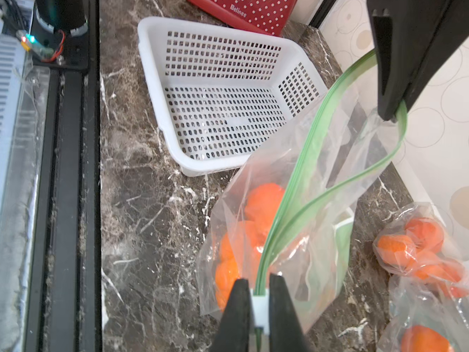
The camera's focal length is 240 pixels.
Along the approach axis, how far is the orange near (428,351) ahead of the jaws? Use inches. 5.5 inches forward.
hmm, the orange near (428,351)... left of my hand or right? My answer: right.
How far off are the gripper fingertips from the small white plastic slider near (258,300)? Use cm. About 1.2 centimetres straight-line.
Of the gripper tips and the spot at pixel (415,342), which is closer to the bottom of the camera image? The spot at pixel (415,342) is nearer the bottom of the camera image than the gripper tips.
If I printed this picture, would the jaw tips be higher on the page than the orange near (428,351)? Yes.
